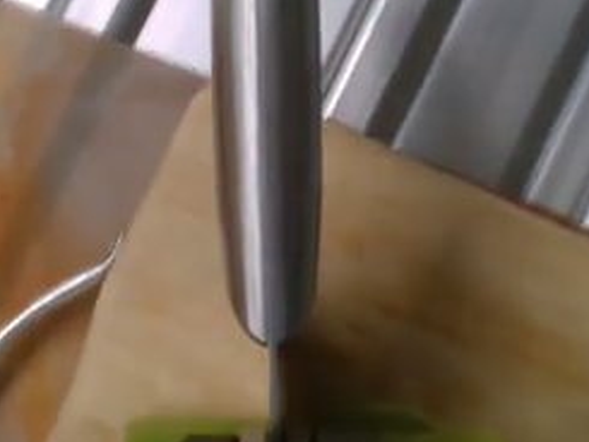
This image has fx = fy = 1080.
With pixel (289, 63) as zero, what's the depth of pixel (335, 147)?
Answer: The additional distance from the camera to pixel (335, 147), beyond pixel (289, 63), is 12.9 centimetres.
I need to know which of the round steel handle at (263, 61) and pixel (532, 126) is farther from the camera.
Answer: Of the round steel handle at (263, 61) and pixel (532, 126), the one sitting further away is pixel (532, 126).
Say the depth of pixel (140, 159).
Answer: Pixel (140, 159) is at a depth of 30.8 centimetres.
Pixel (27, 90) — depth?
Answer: The z-distance from the camera to pixel (27, 90) is 30.9 centimetres.
